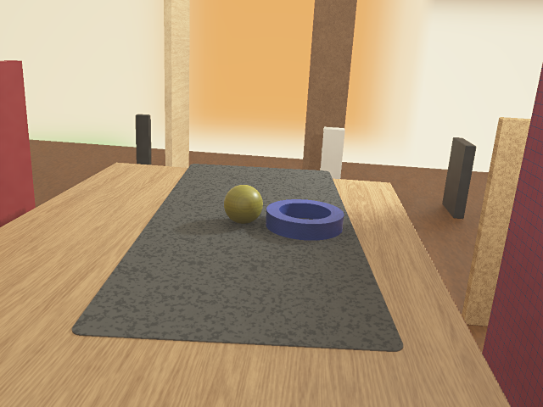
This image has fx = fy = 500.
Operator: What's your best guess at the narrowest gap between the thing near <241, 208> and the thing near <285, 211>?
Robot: 0.6 centimetres
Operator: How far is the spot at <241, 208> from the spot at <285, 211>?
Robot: 8.5 centimetres
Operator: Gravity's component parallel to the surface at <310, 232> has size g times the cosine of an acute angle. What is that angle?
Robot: 0°
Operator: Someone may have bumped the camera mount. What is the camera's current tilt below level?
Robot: 17°
